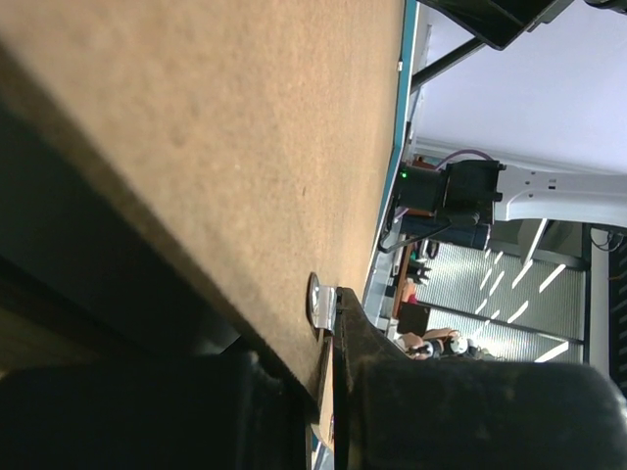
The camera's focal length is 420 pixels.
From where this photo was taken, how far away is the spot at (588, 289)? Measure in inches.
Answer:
155.7
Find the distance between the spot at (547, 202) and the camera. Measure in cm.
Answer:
51.7
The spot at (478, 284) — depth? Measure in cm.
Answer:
407.6
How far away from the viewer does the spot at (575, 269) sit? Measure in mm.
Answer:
4119
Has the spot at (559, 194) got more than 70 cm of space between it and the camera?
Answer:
no
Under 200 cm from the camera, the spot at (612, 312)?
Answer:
no
